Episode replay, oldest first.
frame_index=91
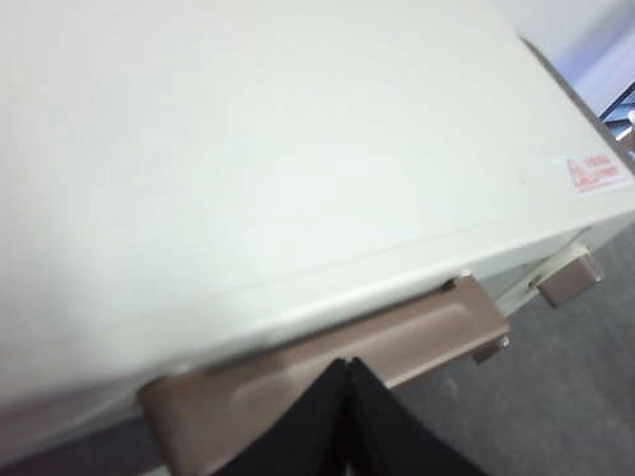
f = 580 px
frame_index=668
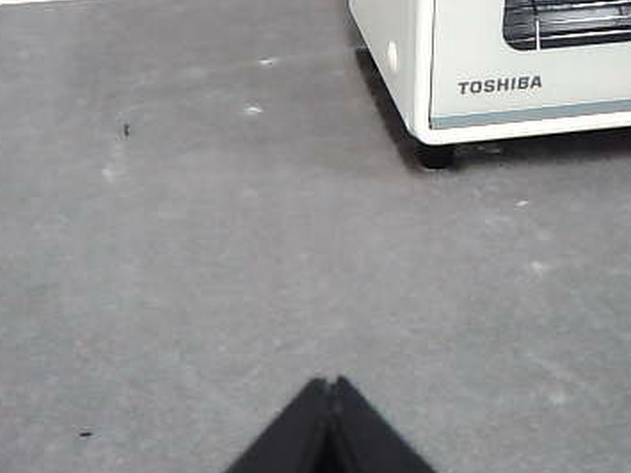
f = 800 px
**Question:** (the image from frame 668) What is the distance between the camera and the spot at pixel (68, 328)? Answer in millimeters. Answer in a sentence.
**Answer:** That's 329 mm.

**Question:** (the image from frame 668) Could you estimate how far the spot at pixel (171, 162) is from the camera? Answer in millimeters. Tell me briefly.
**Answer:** Maybe 440 mm.

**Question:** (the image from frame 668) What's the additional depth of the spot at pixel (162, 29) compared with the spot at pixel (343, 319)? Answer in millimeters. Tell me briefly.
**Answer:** Close to 286 mm.

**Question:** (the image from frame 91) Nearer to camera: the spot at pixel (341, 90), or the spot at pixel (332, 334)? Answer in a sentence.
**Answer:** Pretty sure it's the spot at pixel (332, 334).

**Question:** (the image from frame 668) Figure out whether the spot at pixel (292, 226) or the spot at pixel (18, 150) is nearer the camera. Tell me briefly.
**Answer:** Closer: the spot at pixel (292, 226)

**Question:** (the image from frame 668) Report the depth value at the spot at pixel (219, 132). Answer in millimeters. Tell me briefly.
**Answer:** Close to 469 mm.

